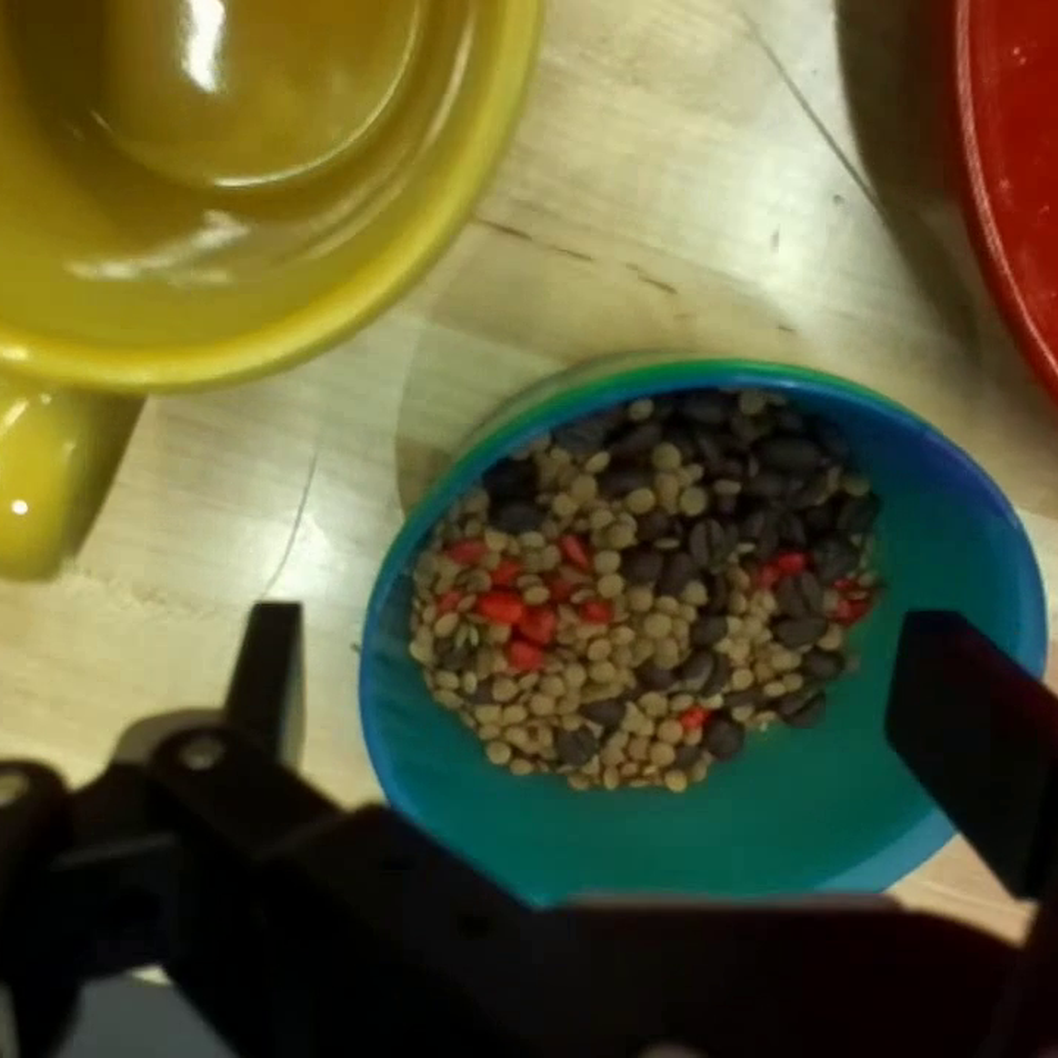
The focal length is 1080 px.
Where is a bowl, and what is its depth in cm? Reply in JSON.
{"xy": [810, 817], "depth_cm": 21.8}
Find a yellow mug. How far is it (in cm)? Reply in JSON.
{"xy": [138, 188], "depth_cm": 19.4}
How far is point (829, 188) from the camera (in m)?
0.21
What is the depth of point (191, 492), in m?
0.24
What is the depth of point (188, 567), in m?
0.25
